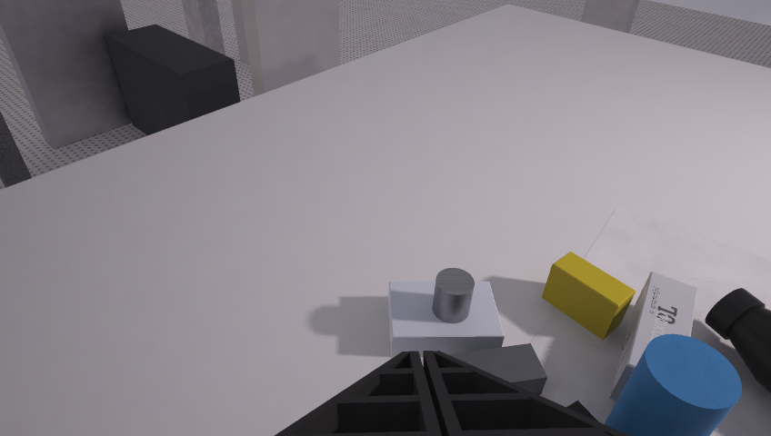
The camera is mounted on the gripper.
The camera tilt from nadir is 52°.
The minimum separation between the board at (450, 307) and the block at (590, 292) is 38 mm.
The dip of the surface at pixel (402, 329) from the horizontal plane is 0°.
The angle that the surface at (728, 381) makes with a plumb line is 90°.
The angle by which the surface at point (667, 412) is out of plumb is 0°.
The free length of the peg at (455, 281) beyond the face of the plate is 24 mm.
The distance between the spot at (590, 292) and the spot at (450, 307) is 88 mm.
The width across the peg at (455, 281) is 22 mm.
